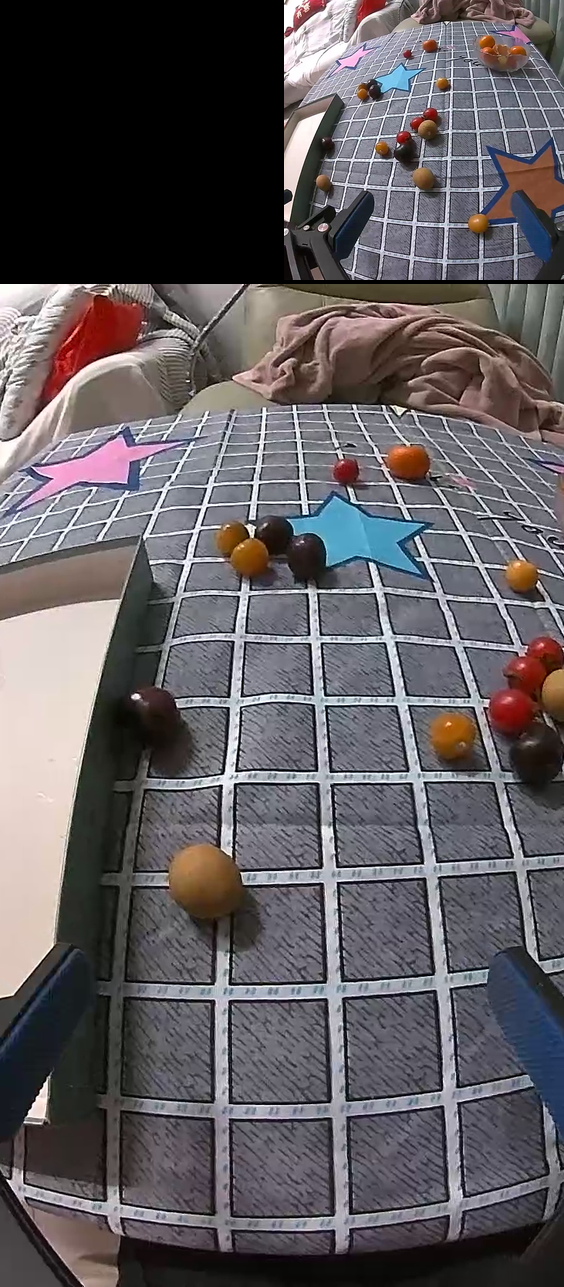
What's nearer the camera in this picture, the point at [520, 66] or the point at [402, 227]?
point at [402, 227]
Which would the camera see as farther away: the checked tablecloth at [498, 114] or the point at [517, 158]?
checked tablecloth at [498, 114]
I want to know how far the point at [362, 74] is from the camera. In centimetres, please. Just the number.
40.9
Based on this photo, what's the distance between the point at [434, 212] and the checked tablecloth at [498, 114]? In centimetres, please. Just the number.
17.1
